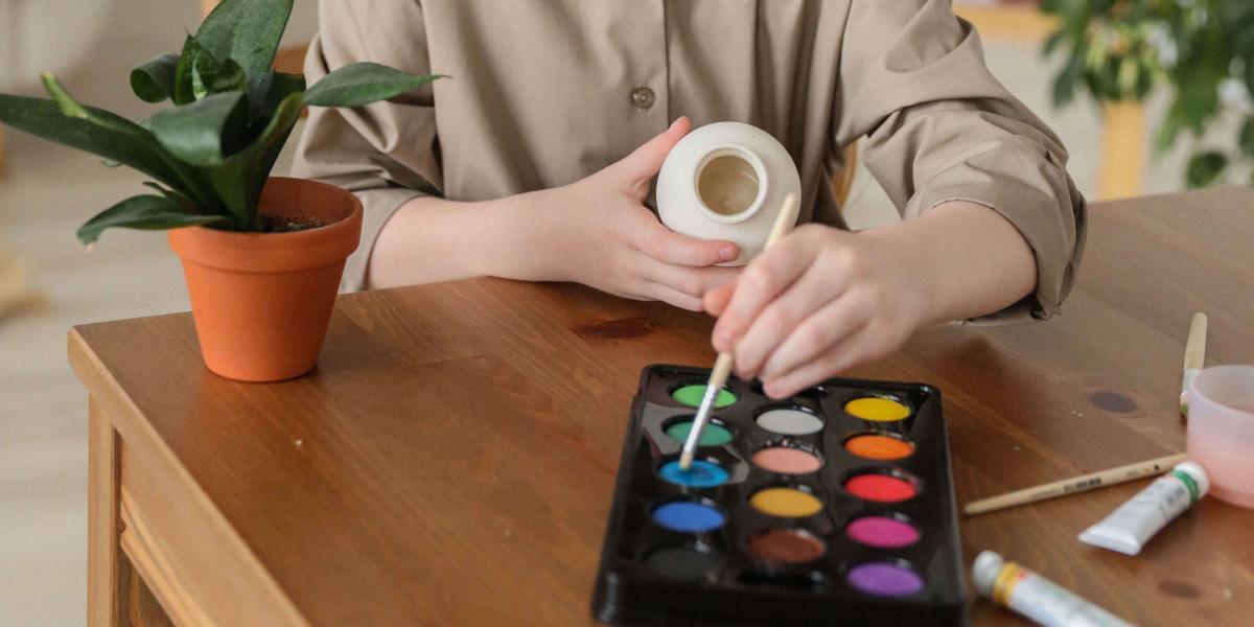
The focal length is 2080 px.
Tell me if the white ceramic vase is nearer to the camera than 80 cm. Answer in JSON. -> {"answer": false}
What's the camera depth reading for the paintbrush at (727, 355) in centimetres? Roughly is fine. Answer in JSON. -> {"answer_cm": 108}
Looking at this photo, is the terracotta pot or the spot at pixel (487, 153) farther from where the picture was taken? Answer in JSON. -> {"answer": "spot at pixel (487, 153)"}
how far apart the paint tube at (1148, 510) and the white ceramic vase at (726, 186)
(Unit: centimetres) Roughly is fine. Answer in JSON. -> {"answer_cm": 32}
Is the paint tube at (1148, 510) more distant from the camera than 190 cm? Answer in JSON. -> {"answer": false}
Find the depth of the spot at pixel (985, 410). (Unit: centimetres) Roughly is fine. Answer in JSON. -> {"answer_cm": 121}
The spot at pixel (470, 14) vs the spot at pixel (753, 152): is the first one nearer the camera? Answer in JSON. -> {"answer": false}
